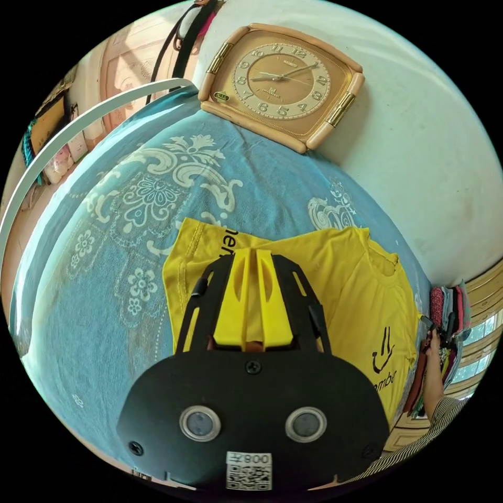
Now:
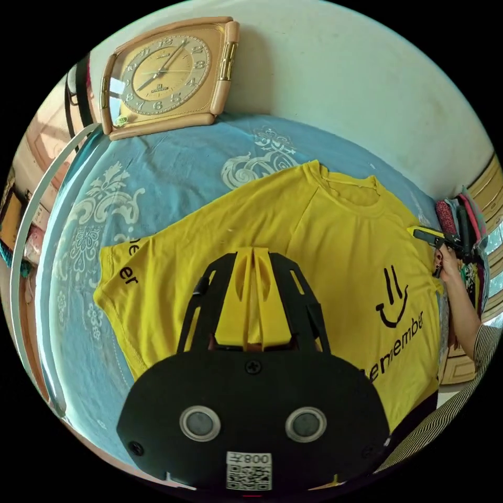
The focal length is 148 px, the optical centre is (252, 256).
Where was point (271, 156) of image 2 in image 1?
[340, 210]
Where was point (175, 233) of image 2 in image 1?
[273, 245]
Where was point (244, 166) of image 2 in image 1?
[323, 210]
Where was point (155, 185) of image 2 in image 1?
[254, 186]
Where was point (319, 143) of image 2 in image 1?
[368, 211]
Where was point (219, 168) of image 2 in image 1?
[307, 202]
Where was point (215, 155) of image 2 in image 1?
[304, 187]
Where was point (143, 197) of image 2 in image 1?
[240, 190]
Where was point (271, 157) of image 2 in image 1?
[339, 211]
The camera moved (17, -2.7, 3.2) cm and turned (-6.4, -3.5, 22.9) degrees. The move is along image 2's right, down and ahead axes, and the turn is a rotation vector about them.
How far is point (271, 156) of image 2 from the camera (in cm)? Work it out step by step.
Match in image 1: (340, 210)
Lens distortion: too large to triangulate
Depth by eye ~ 34.8 cm
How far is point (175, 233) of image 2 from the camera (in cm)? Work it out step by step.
Match in image 1: (273, 245)
Lens distortion: too large to triangulate
Depth by eye ~ 23.2 cm
